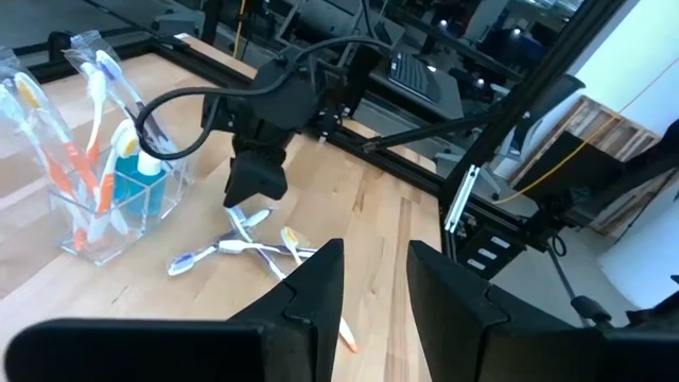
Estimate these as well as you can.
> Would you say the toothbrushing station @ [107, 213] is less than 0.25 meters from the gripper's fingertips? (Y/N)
N
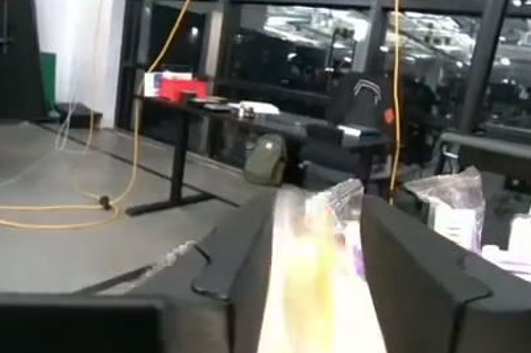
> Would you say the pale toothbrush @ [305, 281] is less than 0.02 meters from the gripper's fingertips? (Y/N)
N
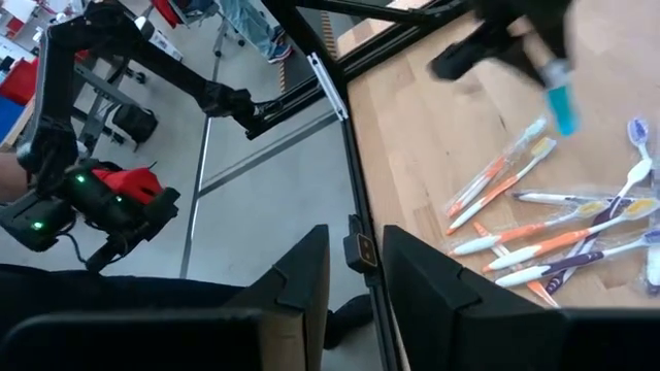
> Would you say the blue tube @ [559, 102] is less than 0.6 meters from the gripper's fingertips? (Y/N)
Y
